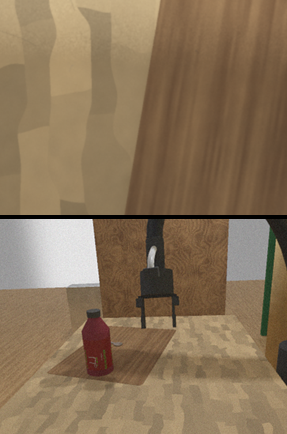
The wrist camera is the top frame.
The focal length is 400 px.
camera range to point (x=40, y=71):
204 millimeters
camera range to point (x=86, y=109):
203 millimeters
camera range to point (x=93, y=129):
202 millimeters
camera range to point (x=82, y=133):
202 millimeters
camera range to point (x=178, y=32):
207 millimeters
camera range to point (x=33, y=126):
201 millimeters
